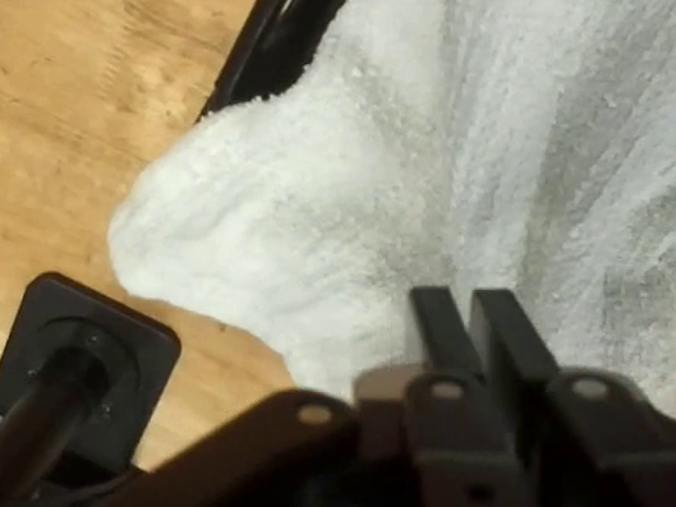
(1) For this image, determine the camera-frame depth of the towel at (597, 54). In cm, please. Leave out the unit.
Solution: 17.2
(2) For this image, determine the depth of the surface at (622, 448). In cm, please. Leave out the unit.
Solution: 11.4
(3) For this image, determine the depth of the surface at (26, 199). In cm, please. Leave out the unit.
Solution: 41.4
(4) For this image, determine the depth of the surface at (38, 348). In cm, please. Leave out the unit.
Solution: 43.0
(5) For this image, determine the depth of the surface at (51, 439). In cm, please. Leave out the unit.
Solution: 38.1
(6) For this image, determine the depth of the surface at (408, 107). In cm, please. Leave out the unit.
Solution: 18.3
